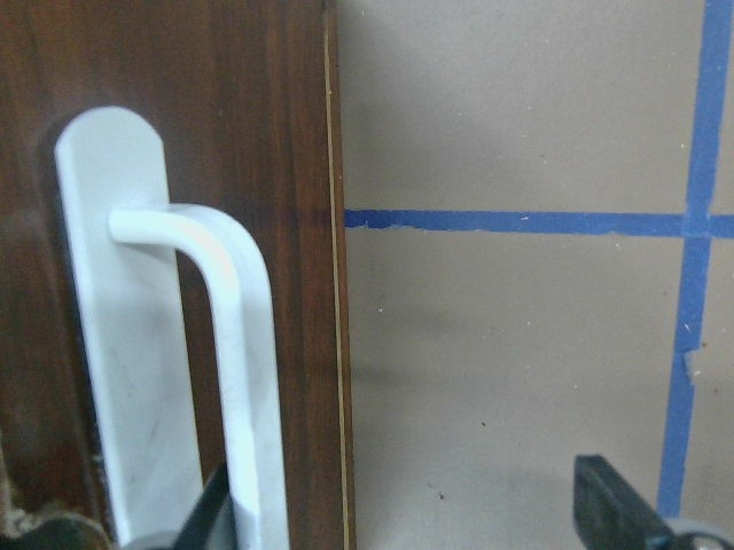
Operator: Is it the case that the spot at column 53, row 266 lies farther from the camera than the spot at column 410, row 399? Return a boolean.
Robot: false
Operator: Work out which of the spot at column 101, row 125 and the spot at column 177, row 363 is closer to the camera.
Robot: the spot at column 101, row 125
Operator: Find the distance between the spot at column 232, row 118 and the camera.
Robot: 174 millimetres
